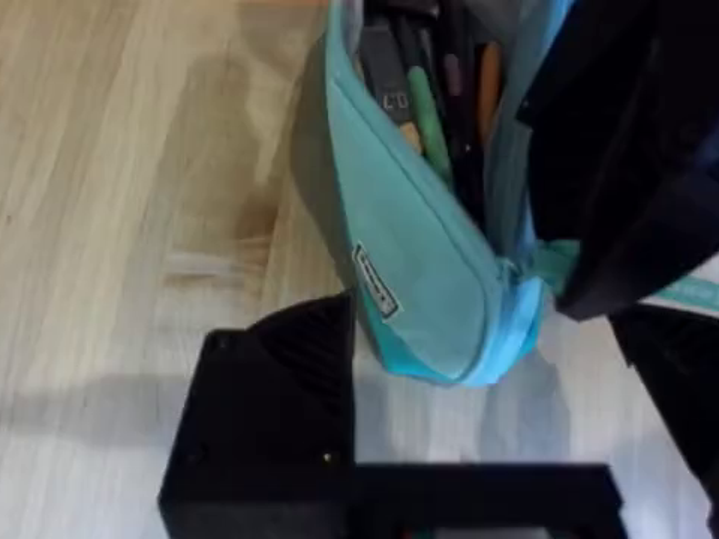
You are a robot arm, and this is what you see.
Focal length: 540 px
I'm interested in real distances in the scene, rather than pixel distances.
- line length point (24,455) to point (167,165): 14.5 cm
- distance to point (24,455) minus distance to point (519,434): -4.8 cm
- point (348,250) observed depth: 28.2 cm
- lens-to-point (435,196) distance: 21.0 cm
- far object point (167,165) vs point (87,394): point (167,165)
